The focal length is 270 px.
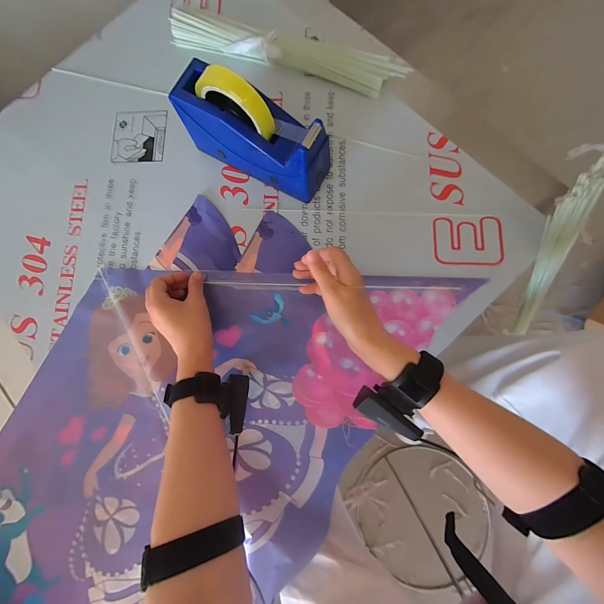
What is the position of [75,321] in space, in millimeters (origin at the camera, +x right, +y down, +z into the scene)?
(-343, 29, 409)

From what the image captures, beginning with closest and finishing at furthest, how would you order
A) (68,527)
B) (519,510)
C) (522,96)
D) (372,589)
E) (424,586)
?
(519,510), (372,589), (68,527), (424,586), (522,96)

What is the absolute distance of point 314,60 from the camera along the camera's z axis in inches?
16.55

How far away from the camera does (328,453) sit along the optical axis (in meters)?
0.351

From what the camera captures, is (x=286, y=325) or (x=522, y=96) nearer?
(x=286, y=325)

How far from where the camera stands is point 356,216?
1.301 feet

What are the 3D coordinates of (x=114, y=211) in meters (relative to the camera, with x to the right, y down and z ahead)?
(-0.300, -0.145, 0.431)

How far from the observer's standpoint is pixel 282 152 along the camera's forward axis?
0.347m

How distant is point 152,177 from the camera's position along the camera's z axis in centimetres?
43.4

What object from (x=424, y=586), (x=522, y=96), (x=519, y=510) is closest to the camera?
(x=519, y=510)

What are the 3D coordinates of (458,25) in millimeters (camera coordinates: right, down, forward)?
(565, -999, 976)

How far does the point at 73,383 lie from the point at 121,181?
320 millimetres

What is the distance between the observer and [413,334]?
1.201ft

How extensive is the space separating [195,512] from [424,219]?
426 mm

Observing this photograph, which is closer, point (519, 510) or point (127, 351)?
point (519, 510)

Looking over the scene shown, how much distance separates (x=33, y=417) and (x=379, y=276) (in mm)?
540

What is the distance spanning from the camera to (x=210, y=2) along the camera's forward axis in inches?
18.98

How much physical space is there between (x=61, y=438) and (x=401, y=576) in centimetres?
88.0

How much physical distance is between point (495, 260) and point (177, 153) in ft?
1.673

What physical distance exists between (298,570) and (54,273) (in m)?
0.542

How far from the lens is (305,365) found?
37.1cm

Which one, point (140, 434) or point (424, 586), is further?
point (424, 586)

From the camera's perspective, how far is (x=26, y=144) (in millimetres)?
478
